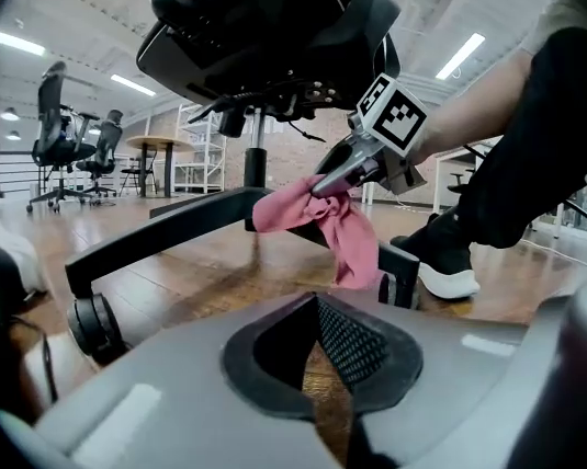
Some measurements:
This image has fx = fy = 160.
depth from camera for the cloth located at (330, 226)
231 millimeters
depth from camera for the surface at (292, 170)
3233 millimeters
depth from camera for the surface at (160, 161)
2710 millimeters
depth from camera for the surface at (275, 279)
317 millimeters
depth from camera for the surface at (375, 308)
84 millimeters
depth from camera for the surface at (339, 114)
2786 millimeters
